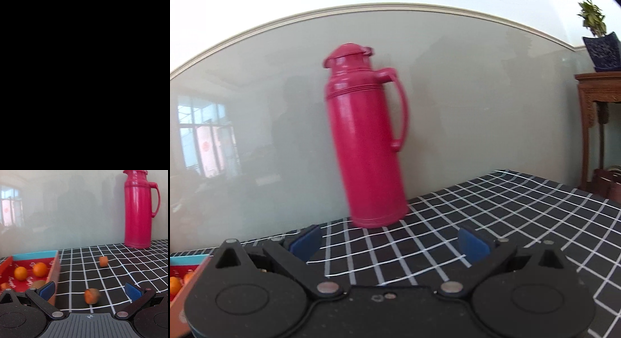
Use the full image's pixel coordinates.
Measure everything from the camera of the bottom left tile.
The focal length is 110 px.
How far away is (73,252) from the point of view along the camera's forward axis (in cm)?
46.2

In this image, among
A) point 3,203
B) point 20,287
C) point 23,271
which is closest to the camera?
point 20,287

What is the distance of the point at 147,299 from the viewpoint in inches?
2.79

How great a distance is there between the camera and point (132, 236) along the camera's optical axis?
450 mm

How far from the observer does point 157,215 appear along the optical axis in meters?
0.515

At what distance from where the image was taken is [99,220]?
50.7cm

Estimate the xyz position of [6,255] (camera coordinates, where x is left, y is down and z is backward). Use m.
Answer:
(0.440, 0.006, -0.518)

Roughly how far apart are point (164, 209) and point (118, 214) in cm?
32.7

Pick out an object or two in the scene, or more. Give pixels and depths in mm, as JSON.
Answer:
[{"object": "blurred fruit", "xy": [91, 296], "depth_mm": 189}, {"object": "table", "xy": [142, 272], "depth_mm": 277}, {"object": "round orange fruits", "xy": [40, 269], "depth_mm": 281}]

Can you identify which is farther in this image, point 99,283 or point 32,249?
point 32,249

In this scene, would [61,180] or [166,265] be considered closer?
[166,265]

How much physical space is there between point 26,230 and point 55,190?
0.238 meters

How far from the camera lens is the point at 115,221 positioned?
20.26 inches

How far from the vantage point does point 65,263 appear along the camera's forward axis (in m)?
0.369

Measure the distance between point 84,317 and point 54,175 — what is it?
557mm

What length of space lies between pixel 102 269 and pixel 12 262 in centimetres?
29.4

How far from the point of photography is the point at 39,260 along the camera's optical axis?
0.327m

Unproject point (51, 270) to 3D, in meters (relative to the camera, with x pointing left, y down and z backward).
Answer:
(0.066, 0.033, -0.216)
